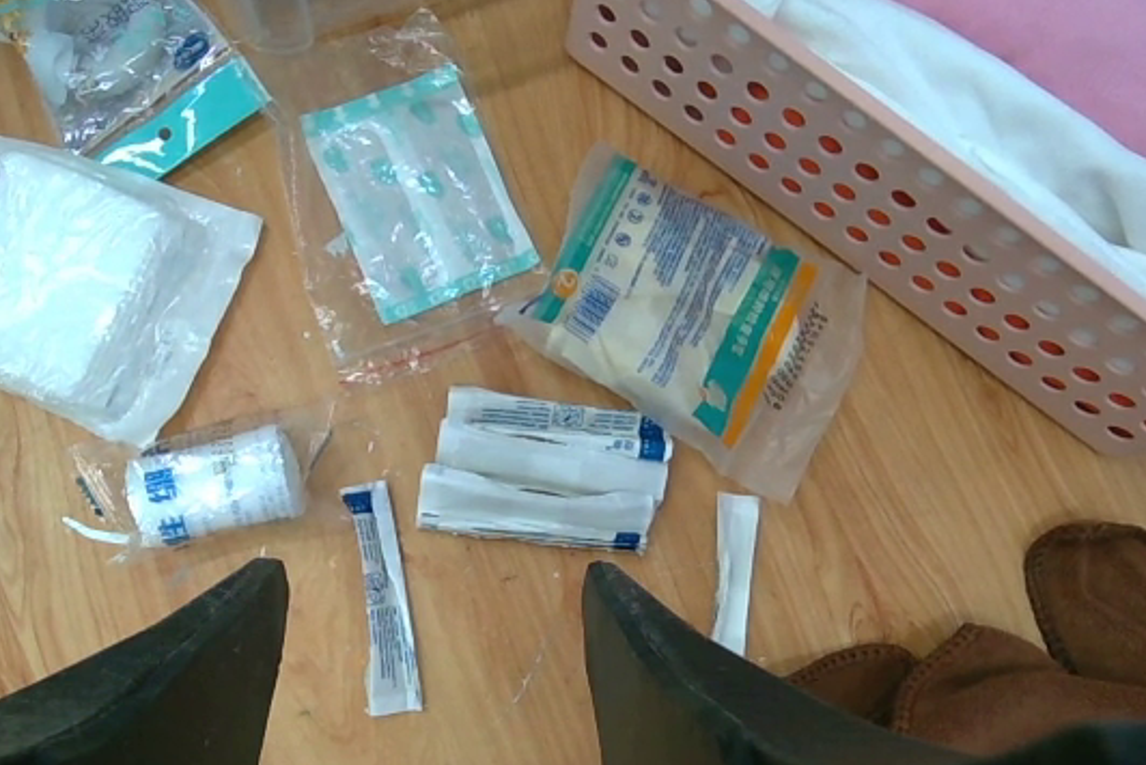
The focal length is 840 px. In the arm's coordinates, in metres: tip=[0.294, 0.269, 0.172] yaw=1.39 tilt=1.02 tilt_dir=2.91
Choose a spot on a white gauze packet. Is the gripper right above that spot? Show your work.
White gauze packet: pixel (78, 279)
Going straight down, the gripper lands at: (417, 590)
Gap right in the picture ≈ -0.122 m
Gap up in the picture ≈ 0.110 m
Picture right, in the arm's axes = (cos(yaw), sin(yaw)) = (cos(1.39), sin(1.39)) = (0.180, 0.984)
Picture up, in the arm's axes = (-sin(yaw), cos(yaw)) = (-0.984, 0.180)
Move = gap right * picture right + gap up * picture up = -0.122 * (0.180, 0.984) + 0.110 * (-0.984, 0.180) = (-0.130, -0.100) m
Target = tip + move = (0.294, 0.269) + (-0.130, -0.100) = (0.164, 0.169) m
Length of the move = sqrt((-0.130)^2 + (-0.100)^2) = 0.164 m
Lined up (within 0.02 m)? 0.164 >= 0.02, so no
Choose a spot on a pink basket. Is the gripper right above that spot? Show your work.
Pink basket: pixel (940, 240)
Going straight down, the gripper lands at: (417, 590)
Gap right in the picture ≈ 0.171 m
Gap up in the picture ≈ 0.114 m
Picture right, in the arm's axes = (cos(yaw), sin(yaw)) = (cos(1.39), sin(1.39)) = (0.180, 0.984)
Picture up, in the arm's axes = (-sin(yaw), cos(yaw)) = (-0.984, 0.180)
Move = gap right * picture right + gap up * picture up = 0.171 * (0.180, 0.984) + 0.114 * (-0.984, 0.180) = (-0.081, 0.189) m
Target = tip + move = (0.294, 0.269) + (-0.081, 0.189) = (0.213, 0.458) m
Length of the move = sqrt((-0.081)^2 + 0.189^2) = 0.206 m
Lined up (within 0.02 m)? 0.206 >= 0.02, so no
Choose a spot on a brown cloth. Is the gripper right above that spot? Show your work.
Brown cloth: pixel (987, 692)
Going straight down, the gripper lands at: (417, 590)
Gap right in the picture ≈ 0.194 m
Gap up in the picture ≈ -0.036 m
Picture right, in the arm's axes = (cos(yaw), sin(yaw)) = (cos(1.39), sin(1.39)) = (0.180, 0.984)
Picture up, in the arm's axes = (-sin(yaw), cos(yaw)) = (-0.984, 0.180)
Move = gap right * picture right + gap up * picture up = 0.194 * (0.180, 0.984) + (-0.036) * (-0.984, 0.180) = (0.070, 0.184) m
Target = tip + move = (0.294, 0.269) + (0.070, 0.184) = (0.364, 0.453) m
Length of the move = sqrt(0.070^2 + 0.184^2) = 0.197 m
Lined up (within 0.02 m)? 0.197 >= 0.02, so no
